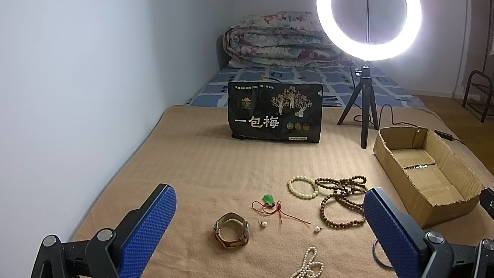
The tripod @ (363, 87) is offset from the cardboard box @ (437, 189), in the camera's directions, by 0.113 meters to the left, 0.228 meters up and 0.170 meters forward.
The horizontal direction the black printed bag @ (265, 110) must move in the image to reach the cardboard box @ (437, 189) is right.
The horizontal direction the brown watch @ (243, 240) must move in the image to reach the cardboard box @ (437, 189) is right.
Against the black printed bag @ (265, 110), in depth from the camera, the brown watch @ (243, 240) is closer.
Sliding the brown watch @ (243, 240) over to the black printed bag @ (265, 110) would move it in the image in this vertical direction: up.
